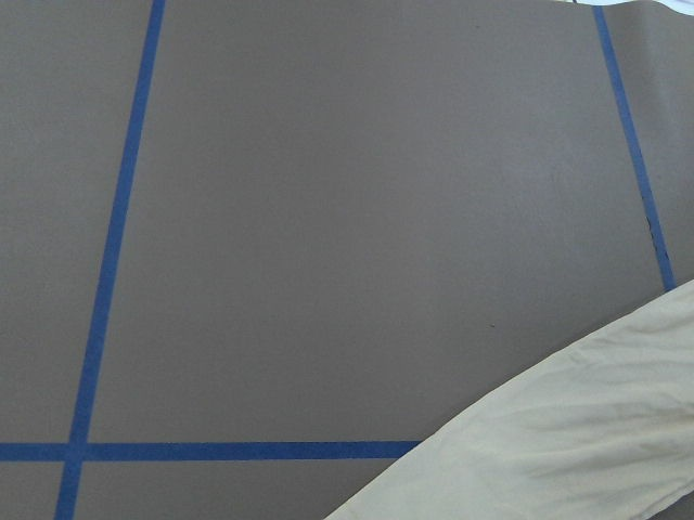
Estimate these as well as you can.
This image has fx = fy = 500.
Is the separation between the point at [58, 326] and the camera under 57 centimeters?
Yes
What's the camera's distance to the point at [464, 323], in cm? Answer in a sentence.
In camera coordinates, the point at [464, 323] has a depth of 34.7 centimeters.
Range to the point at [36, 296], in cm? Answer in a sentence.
The point at [36, 296] has a depth from the camera of 31.9 centimeters.
